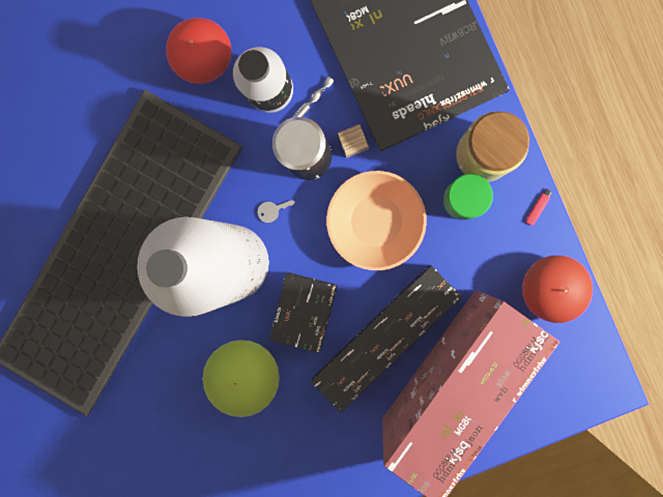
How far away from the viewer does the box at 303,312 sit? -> 37.9 in
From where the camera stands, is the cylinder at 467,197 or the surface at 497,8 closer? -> the cylinder at 467,197
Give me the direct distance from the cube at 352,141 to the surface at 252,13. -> 7.6 in
